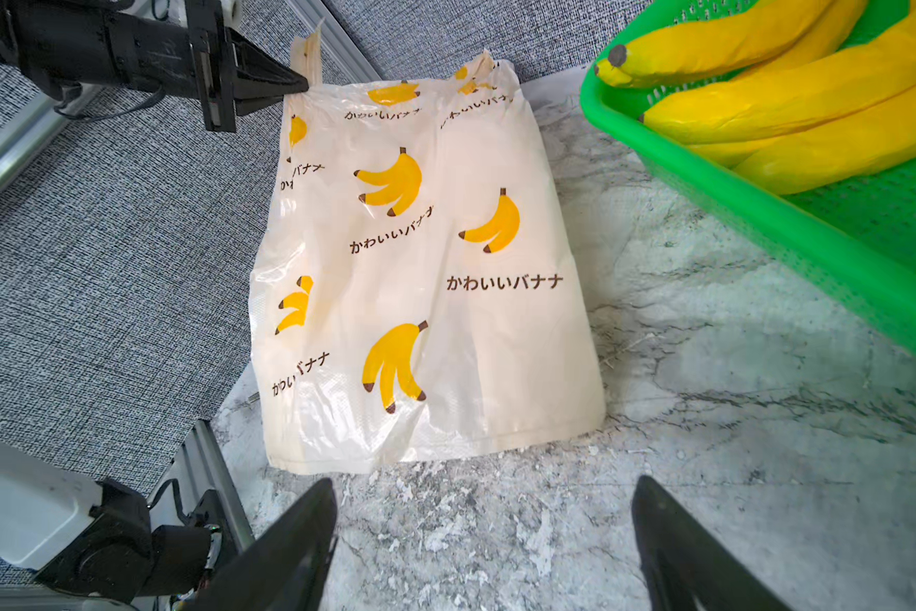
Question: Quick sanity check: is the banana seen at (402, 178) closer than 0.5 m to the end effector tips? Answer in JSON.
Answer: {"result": true}

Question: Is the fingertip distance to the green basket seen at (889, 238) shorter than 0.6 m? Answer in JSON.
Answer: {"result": true}

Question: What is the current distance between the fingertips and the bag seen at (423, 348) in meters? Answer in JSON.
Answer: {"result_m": 0.149}

